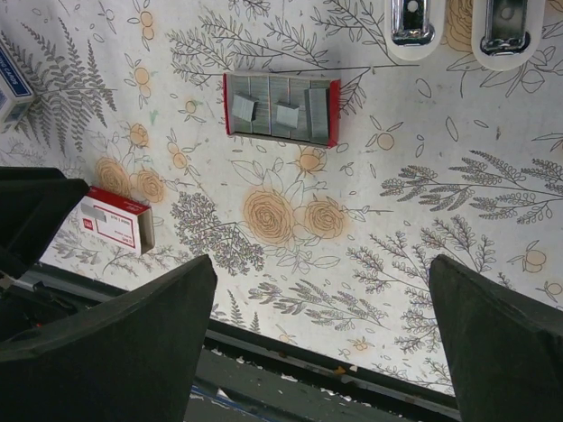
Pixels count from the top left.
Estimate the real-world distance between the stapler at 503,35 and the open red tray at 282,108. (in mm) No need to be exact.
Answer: 113mm.
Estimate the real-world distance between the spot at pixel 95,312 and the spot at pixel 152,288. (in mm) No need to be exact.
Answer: 16mm.
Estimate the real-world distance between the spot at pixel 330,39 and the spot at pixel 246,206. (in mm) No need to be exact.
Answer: 122mm.
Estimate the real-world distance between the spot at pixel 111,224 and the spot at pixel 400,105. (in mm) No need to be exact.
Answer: 251mm.
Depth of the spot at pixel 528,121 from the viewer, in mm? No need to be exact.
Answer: 168mm.
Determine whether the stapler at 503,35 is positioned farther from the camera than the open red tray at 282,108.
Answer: No.
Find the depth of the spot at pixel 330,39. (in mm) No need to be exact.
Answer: 201mm.
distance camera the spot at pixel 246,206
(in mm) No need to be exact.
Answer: 273mm.
